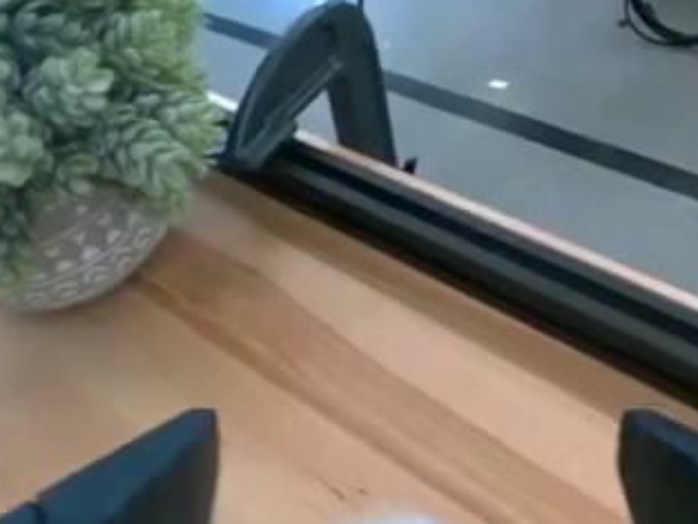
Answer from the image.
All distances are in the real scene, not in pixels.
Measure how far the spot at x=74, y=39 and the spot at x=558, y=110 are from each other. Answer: 1484 millimeters
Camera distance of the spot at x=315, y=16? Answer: 314 millimeters
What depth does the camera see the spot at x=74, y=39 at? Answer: 214 millimeters
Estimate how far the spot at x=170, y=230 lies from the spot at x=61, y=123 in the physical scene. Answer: 110 millimeters
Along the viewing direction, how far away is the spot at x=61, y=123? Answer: 206 millimeters
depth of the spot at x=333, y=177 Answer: 296 millimeters
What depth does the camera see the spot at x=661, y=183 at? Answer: 1372 millimeters
